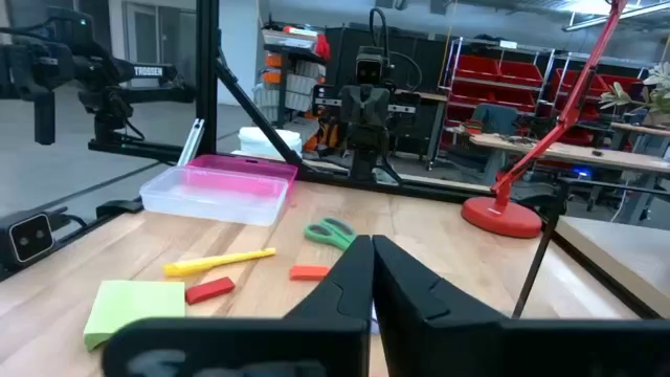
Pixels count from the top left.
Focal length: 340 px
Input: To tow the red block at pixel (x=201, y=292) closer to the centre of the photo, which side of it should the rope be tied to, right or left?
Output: right
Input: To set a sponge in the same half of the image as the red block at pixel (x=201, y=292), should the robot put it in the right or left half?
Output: left
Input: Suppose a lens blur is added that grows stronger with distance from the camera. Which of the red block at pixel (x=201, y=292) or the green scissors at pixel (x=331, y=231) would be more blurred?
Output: the green scissors
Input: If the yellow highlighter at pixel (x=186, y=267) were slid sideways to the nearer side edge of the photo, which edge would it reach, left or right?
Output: left
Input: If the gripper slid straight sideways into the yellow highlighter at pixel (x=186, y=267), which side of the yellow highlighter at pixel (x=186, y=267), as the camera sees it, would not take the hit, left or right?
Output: left
